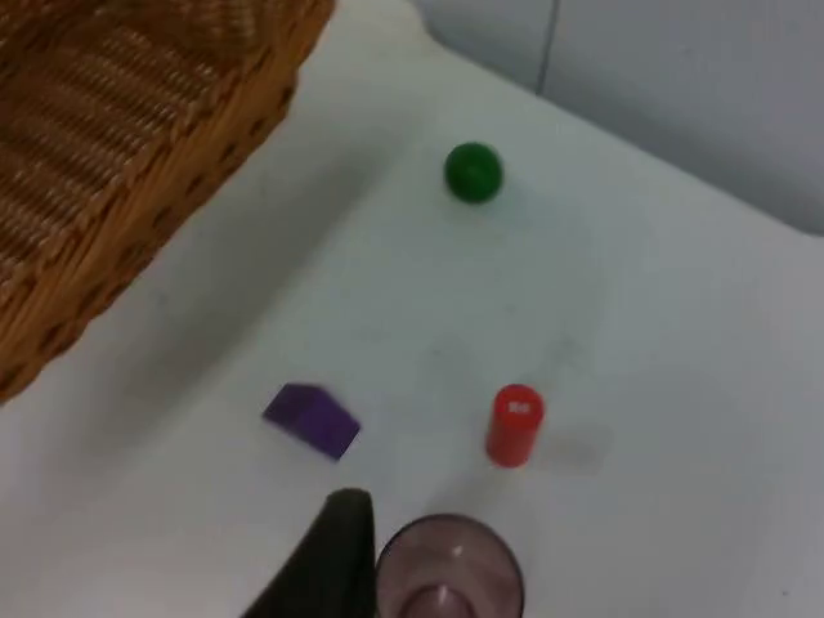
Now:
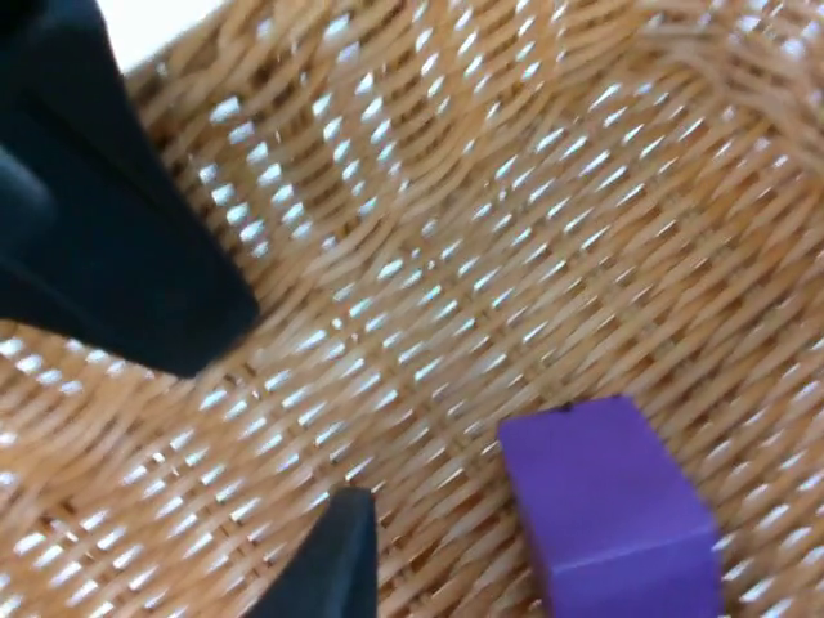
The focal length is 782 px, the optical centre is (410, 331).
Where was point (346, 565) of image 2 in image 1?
on the gripper
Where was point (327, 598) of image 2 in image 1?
on the gripper
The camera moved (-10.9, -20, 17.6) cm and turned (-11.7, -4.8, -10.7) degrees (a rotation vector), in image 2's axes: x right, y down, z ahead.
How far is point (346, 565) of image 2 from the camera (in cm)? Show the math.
In image 1: it moves with the camera, so can't triangulate
Depth by eye ≈ 8.9 cm
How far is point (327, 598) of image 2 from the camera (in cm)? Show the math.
In image 1: it moves with the camera, so can't triangulate
Depth by eye ≈ 8.2 cm
